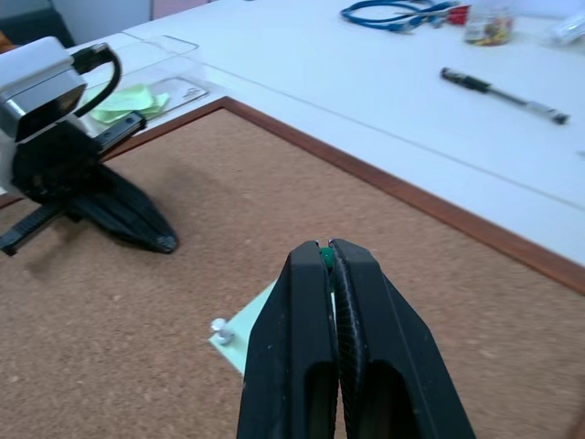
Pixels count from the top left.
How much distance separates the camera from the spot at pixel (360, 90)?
41.0 cm
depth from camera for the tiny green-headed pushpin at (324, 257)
8.8 cm
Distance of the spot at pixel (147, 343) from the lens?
18.8 cm
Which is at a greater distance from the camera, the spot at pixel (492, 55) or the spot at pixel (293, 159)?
The spot at pixel (492, 55)
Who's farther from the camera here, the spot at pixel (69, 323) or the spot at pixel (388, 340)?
The spot at pixel (69, 323)
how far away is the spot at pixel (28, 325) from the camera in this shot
20.5 cm
